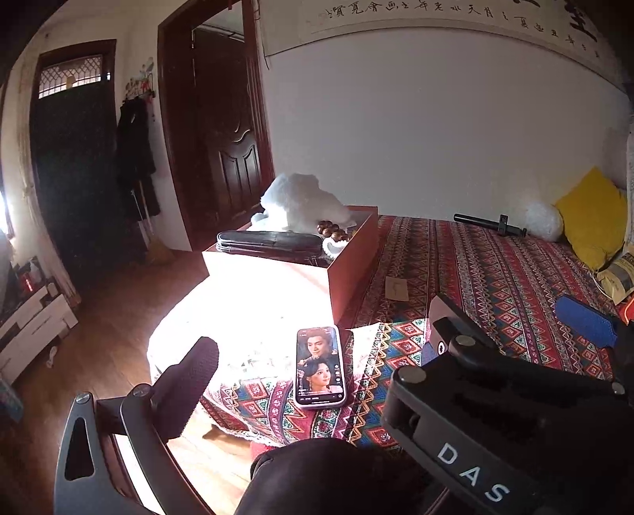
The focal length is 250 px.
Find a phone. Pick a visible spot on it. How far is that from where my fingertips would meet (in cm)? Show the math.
Where the fingertips would meet: pixel (317, 331), depth ~ 13.1 cm
Phone: pixel (320, 381), depth ~ 32.8 cm
Forward = object depth - fingertip depth = 32.8 - 13.1 = 19.7 cm
Right of the fingertips ~ 0.4 cm
Down from the fingertips ~ 12.9 cm
Total distance = sqrt(forward**2 + right**2 + down**2) = sqrt(19.7**2 + 0.4**2 + 12.9**2) = 23.6 cm
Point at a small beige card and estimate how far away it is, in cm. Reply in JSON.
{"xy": [395, 287], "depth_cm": 50.1}
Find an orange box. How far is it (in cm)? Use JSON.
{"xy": [309, 296], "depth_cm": 40.5}
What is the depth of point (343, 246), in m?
0.46
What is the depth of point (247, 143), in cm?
198.5
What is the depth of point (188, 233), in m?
1.67
